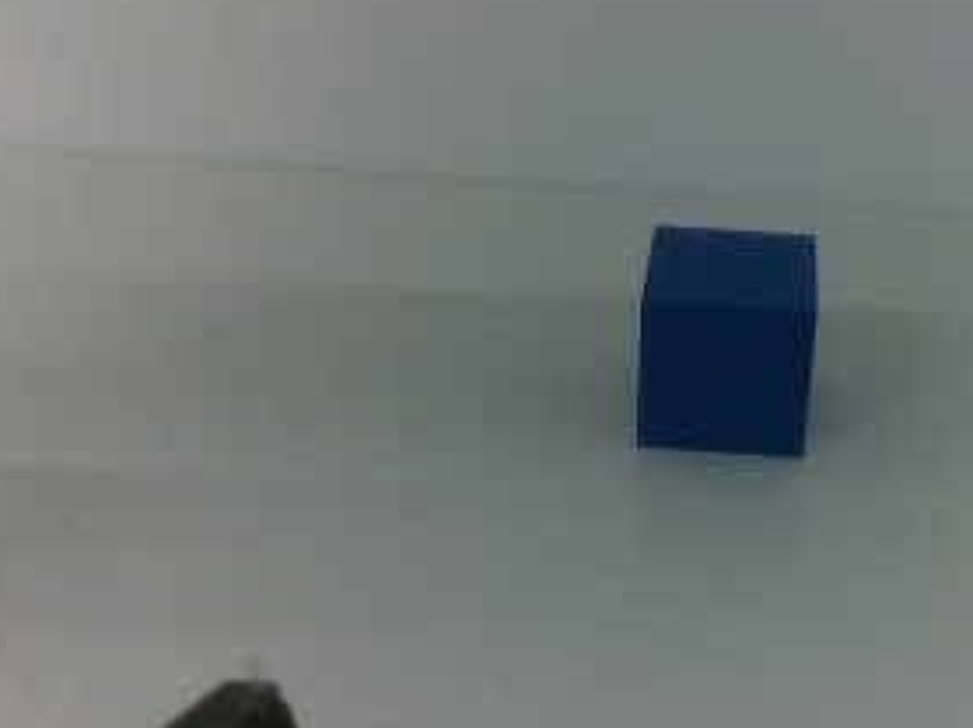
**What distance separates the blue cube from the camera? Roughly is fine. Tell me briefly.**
Maybe 456mm.

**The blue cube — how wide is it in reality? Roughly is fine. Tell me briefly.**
Best guess: 50mm.

